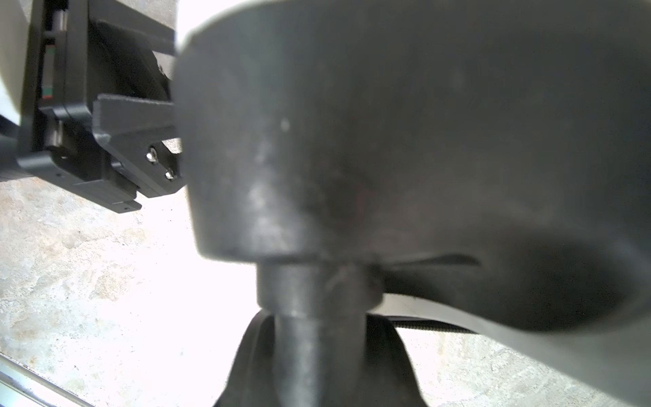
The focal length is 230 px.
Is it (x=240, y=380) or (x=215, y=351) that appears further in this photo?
(x=215, y=351)

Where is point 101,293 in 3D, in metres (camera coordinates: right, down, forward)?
(-0.239, 0.078, 0.258)

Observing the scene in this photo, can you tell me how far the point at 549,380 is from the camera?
0.822ft

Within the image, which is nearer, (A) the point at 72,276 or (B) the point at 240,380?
(B) the point at 240,380

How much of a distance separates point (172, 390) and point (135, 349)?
0.197ft

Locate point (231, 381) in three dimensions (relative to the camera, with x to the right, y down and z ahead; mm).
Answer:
(-22, 40, 61)

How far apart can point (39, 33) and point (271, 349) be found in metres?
0.164

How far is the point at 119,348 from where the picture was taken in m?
0.257

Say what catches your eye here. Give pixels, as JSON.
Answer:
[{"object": "black caster wheel", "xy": [387, 141]}]

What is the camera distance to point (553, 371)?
251 millimetres

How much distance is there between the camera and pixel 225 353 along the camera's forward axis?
0.255 metres

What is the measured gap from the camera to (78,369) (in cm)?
25.8

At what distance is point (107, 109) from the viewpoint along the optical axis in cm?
10.9

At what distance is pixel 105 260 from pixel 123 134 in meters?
0.223

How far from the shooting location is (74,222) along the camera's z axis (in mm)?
259

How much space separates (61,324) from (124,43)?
0.992ft

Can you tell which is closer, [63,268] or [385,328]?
[385,328]

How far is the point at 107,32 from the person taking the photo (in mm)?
120
